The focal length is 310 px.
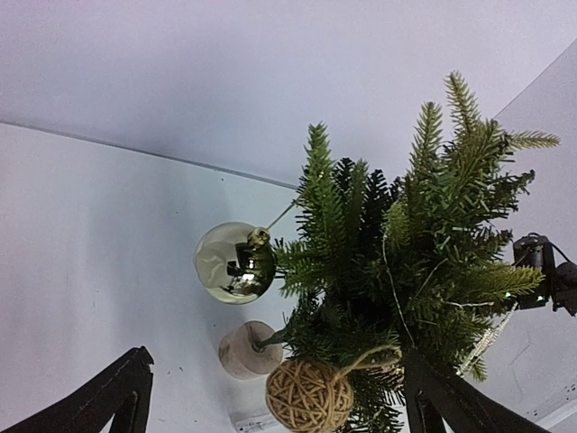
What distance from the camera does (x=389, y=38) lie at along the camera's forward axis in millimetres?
468

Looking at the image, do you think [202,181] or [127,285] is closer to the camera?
[127,285]

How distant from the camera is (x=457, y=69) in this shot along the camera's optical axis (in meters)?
0.560

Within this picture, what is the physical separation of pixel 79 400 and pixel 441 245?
0.645 feet

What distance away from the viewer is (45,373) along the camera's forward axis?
23.4 centimetres

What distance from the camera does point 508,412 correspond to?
0.049m

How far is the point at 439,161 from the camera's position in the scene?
0.466 ft

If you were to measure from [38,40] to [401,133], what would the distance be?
2.519ft

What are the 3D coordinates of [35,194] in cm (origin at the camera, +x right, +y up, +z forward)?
(-34.7, 2.4, 34.0)

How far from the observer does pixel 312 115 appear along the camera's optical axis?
58.6 cm

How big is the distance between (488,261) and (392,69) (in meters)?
0.475

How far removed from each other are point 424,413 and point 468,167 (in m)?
0.143

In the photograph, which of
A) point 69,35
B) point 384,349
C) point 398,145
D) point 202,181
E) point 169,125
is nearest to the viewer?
point 384,349

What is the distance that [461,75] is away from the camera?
576mm

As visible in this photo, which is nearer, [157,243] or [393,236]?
[393,236]

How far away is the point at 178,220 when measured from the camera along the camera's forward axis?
0.476 meters

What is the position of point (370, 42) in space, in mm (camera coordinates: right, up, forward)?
(160, 297, 470)
